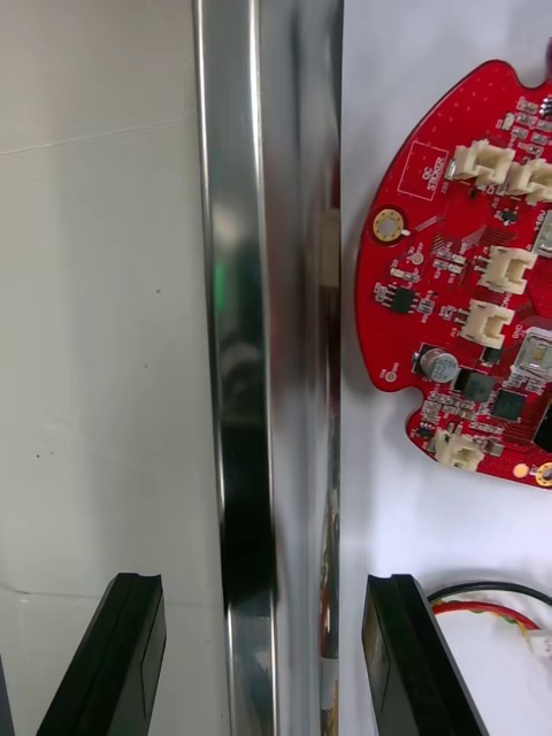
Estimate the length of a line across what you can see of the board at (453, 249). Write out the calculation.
Actual size ≈ 7.4 cm
Edge pixels: (453, 86), (453, 466)
Size in pixels = 466 − 86 = 380 px
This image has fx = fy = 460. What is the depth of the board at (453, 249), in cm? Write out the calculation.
Depth = focal length × actual size ÷ size in pixels = 460 × 7.4 ÷ 380 = 9.0 cm
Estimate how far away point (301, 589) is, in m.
0.105
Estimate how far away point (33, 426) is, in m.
0.128
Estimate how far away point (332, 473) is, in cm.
11.5
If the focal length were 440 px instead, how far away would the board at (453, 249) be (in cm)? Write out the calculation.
Depth = focal length × actual size ÷ size in pixels = 440 × 7.4 ÷ 380 = 8.6 cm
